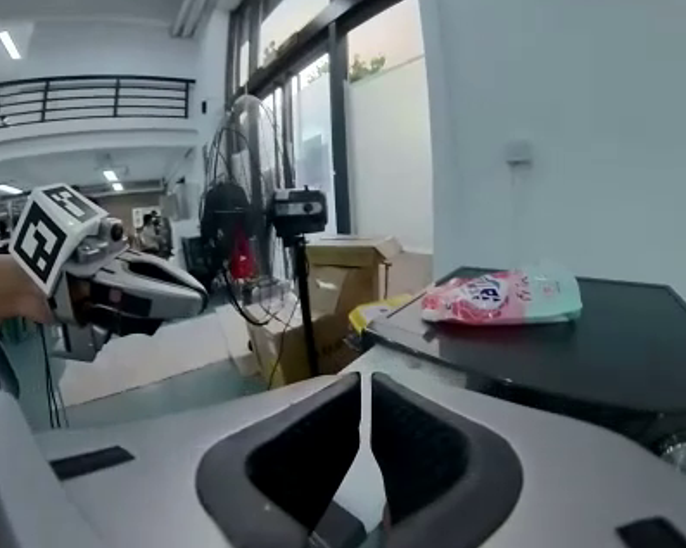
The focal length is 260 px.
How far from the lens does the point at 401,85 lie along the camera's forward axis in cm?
141.0

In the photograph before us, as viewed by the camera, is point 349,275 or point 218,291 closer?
point 349,275

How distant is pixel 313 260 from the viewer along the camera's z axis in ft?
5.40

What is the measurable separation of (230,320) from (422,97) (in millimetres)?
2550

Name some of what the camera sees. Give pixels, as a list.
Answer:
- machine (629, 348)

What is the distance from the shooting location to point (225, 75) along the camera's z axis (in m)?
3.42

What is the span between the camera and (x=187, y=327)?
246.3 centimetres

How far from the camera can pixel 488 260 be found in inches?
38.50

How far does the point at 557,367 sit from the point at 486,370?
0.10 meters

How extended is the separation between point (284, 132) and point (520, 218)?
2375mm

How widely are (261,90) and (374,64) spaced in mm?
1741

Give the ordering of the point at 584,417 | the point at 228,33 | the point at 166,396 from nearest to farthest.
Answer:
the point at 584,417
the point at 166,396
the point at 228,33

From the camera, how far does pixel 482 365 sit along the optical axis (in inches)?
12.62

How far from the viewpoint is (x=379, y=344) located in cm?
45.6

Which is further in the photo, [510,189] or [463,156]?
[463,156]

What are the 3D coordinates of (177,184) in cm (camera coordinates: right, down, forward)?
(-323.3, -166.3, 447.1)

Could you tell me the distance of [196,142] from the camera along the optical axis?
4.05 m

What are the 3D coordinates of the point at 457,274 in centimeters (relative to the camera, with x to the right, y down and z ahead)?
(33.8, 0.4, 73.1)
